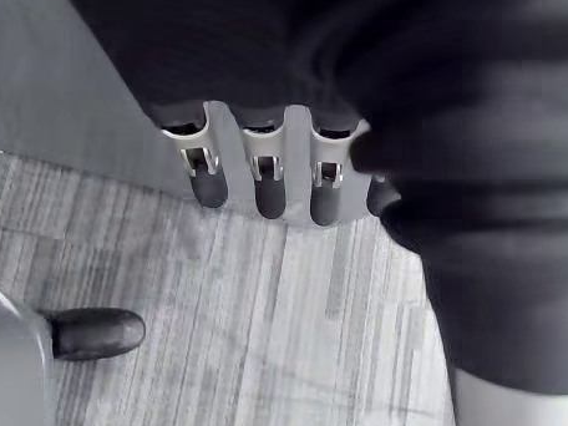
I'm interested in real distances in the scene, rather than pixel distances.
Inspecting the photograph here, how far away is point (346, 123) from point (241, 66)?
46 millimetres

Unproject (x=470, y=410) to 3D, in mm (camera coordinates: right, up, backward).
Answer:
(32, -34, -59)

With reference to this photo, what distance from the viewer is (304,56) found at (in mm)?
70

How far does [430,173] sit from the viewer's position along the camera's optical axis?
54 millimetres

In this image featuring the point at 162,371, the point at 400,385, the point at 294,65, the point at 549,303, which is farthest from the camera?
the point at 400,385

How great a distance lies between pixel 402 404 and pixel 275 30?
81.8 cm

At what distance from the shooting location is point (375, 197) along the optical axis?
4.98 inches

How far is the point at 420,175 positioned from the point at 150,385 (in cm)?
63.4

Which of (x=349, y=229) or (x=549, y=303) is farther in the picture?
(x=349, y=229)

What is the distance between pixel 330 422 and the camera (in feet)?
2.18

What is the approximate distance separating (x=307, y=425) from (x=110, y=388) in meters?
0.34

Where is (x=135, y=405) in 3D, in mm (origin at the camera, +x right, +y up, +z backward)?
(-229, -297, -567)

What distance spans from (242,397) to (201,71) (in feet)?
2.11

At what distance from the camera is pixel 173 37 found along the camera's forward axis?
73 millimetres

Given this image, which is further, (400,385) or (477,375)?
(400,385)

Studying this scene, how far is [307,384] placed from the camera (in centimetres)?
66.1

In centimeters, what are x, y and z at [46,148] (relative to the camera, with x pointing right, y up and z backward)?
(-31.7, 8.3, -54.1)

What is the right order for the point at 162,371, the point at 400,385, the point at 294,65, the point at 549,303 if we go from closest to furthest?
the point at 549,303
the point at 294,65
the point at 162,371
the point at 400,385

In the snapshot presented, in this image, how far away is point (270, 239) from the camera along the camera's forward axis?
0.67 meters

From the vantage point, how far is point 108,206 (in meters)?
0.60

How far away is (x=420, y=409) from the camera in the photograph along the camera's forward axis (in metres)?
0.73

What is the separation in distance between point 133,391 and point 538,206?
0.65 meters

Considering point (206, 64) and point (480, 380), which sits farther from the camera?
point (206, 64)
